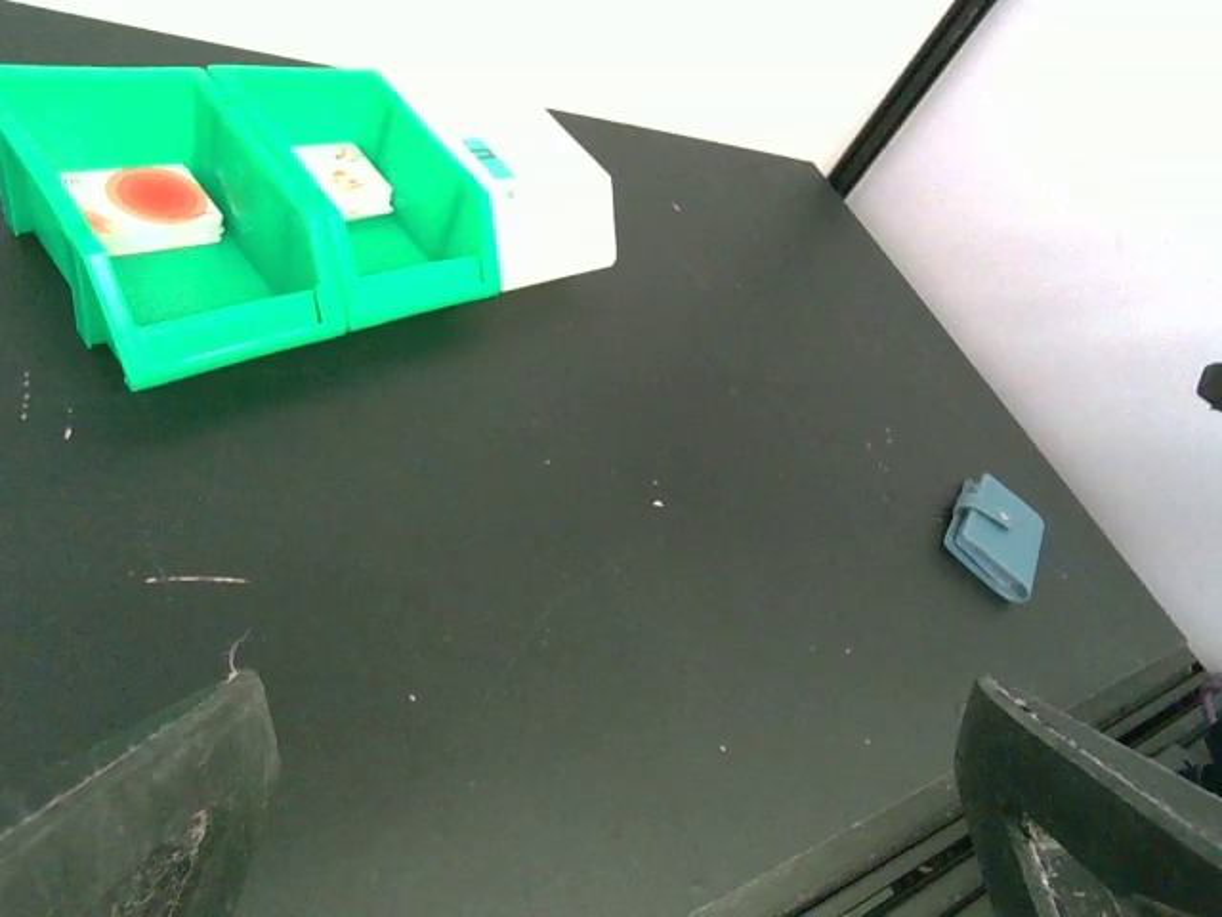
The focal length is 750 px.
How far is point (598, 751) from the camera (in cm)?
38.4
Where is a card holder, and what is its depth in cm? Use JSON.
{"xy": [995, 535], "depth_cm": 61.5}
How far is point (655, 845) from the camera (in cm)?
36.9
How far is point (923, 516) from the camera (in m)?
0.620
